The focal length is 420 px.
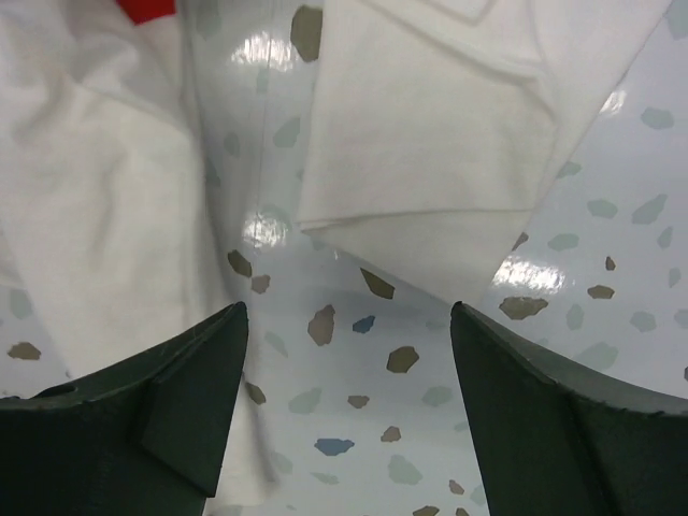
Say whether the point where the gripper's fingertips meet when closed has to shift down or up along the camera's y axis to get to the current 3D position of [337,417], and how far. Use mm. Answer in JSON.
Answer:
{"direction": "down", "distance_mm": 57}

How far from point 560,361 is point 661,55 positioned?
12.4cm

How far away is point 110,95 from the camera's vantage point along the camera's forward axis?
0.151m

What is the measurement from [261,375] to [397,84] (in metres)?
0.143

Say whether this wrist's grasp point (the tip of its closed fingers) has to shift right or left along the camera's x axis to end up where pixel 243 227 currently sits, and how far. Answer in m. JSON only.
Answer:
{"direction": "left", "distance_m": 0.046}

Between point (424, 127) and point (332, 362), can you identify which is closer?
point (424, 127)

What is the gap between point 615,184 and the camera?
0.524 feet

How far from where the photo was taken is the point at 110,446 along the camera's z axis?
0.065 meters

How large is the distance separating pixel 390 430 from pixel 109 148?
0.173m

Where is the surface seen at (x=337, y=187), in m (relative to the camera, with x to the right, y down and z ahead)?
(-0.006, -0.031, 0.173)

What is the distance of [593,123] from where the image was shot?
0.154 m

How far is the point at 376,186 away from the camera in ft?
0.560

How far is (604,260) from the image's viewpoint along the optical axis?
16.9 cm

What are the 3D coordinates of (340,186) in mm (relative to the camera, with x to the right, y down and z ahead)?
(-5, -32, 172)

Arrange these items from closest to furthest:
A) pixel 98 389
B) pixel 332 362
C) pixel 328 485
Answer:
pixel 98 389, pixel 332 362, pixel 328 485

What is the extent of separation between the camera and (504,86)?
15.4 centimetres

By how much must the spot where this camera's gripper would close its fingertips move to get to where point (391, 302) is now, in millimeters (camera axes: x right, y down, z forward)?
(18, -1, 36)

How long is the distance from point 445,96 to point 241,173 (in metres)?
0.087

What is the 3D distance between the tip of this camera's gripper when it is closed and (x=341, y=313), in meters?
0.040

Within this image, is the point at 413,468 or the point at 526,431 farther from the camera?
the point at 413,468

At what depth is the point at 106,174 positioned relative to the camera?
0.163 metres

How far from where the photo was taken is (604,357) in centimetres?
18.1

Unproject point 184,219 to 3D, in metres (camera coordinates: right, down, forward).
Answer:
(-0.067, -0.018, 0.168)

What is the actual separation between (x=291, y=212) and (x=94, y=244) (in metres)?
0.082

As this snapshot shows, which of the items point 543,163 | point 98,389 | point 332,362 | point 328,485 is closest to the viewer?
point 98,389

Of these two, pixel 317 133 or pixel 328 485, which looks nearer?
pixel 317 133

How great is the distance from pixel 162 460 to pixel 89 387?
2.1cm
